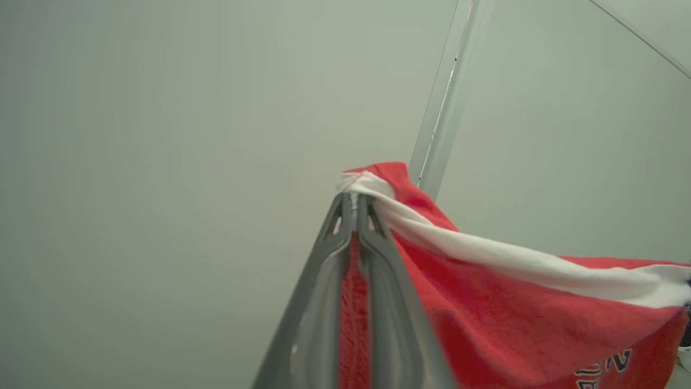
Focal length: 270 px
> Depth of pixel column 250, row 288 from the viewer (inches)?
16.6in
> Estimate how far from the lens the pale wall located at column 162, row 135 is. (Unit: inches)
14.2in
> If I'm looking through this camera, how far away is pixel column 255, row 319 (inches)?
16.9in
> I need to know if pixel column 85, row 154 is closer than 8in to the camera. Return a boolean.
false
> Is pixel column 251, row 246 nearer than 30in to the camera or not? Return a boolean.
true
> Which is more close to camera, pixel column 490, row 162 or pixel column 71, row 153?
pixel column 71, row 153
